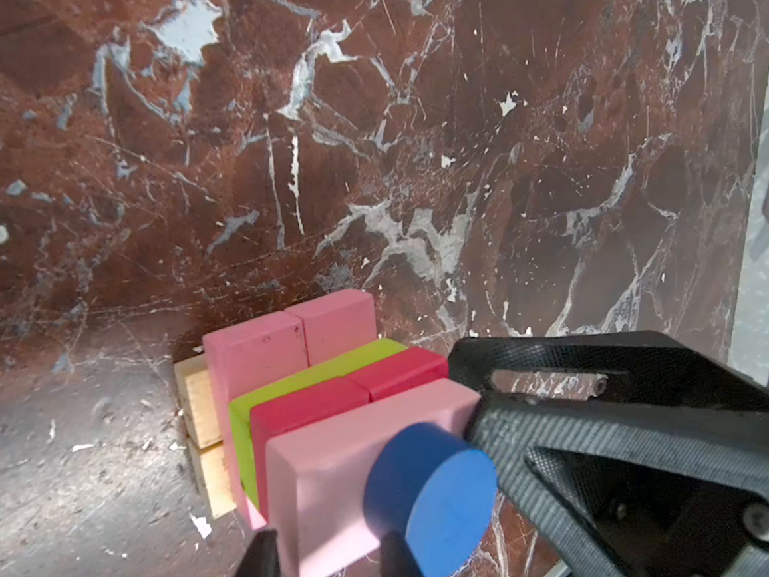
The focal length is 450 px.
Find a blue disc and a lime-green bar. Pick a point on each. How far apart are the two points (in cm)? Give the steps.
Blue disc: at (434, 479), depth ≈ 9.4 cm
Lime-green bar: at (380, 349), depth ≈ 15.0 cm
Offset across the image ≈ 2.1 cm
Depth offset = 15.0 − 9.4 = 5.6 cm
Total distance = √(offset across the image² + depth offset²) = √(2.1² + 5.6²) = 6.0 cm
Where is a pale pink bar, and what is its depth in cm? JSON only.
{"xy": [256, 351], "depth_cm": 13.5}
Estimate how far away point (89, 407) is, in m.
0.139
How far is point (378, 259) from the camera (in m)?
0.194
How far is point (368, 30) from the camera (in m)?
0.172
